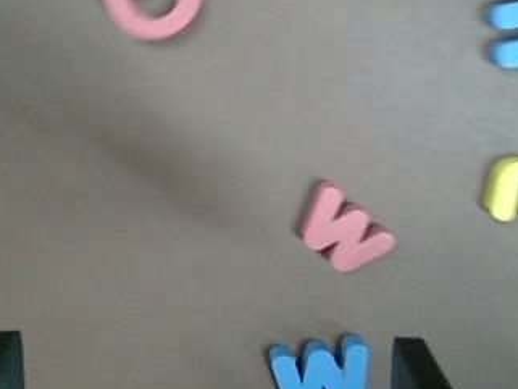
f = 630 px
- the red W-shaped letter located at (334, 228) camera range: 24 centimetres
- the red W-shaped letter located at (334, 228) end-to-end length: 3 centimetres
